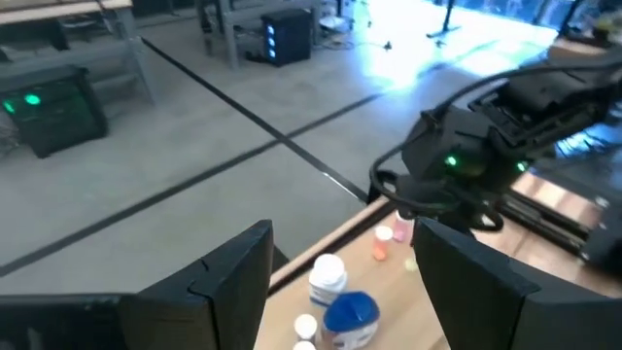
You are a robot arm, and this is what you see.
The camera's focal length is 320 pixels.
Current distance from fingertips to the white bottle at column 328, row 275?
A) 319 millimeters
B) 502 millimeters
C) 203 millimeters
-> A)
